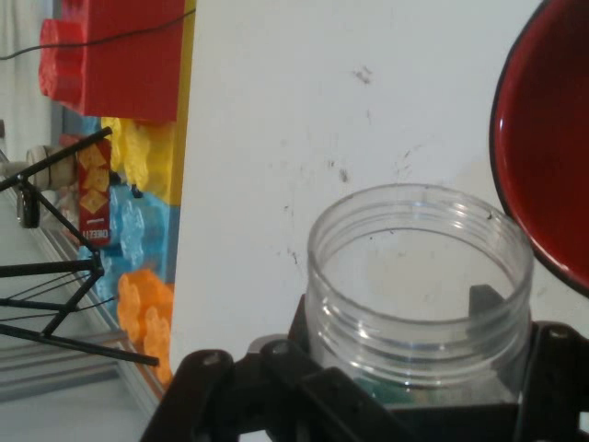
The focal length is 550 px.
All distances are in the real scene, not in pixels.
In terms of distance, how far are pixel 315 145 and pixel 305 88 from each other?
0.05 metres

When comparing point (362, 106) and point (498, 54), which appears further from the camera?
point (362, 106)

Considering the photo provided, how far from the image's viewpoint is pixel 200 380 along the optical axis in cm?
12.6

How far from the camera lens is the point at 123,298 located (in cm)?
105.4

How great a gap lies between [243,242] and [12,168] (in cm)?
64.5

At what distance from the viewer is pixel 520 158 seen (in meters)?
0.27

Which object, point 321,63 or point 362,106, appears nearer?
point 362,106

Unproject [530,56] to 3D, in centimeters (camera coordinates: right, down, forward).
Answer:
(10.7, -7.5, 25.8)

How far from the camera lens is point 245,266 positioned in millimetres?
581

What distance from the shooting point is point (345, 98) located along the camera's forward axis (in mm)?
443

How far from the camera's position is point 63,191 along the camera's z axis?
1.11 meters

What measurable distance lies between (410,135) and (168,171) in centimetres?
62.7

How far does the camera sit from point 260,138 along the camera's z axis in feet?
1.79

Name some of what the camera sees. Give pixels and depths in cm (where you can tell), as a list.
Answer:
- jar [420,286]
- red bowl [545,137]: 27.2 cm

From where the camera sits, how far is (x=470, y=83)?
34.9 centimetres

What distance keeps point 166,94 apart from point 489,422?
847 mm

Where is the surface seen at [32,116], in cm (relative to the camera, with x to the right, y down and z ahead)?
(-64.8, -25.2, 137.6)

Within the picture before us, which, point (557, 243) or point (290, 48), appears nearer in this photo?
point (557, 243)
